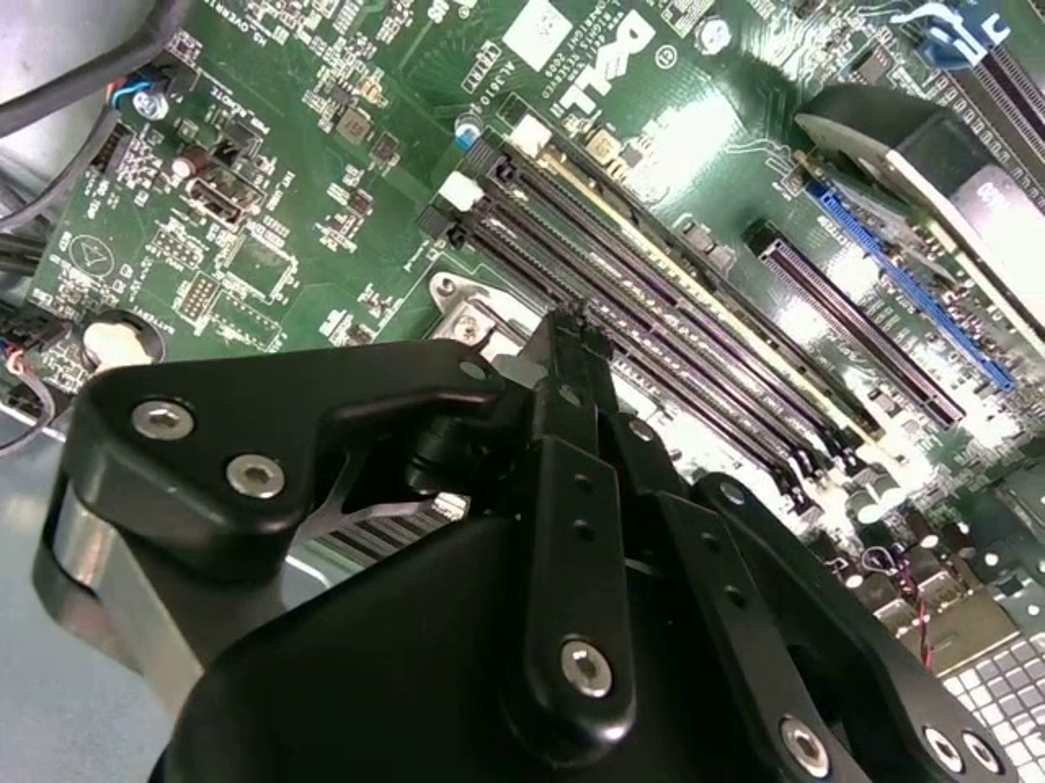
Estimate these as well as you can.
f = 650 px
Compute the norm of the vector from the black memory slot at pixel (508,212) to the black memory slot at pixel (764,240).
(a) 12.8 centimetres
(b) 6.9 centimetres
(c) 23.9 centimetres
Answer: b
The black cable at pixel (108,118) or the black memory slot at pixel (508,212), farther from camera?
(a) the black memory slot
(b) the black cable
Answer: a
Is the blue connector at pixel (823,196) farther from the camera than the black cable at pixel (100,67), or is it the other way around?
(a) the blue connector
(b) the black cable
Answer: a
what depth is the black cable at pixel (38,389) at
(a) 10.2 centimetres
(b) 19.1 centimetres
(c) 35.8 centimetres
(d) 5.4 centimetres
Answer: b
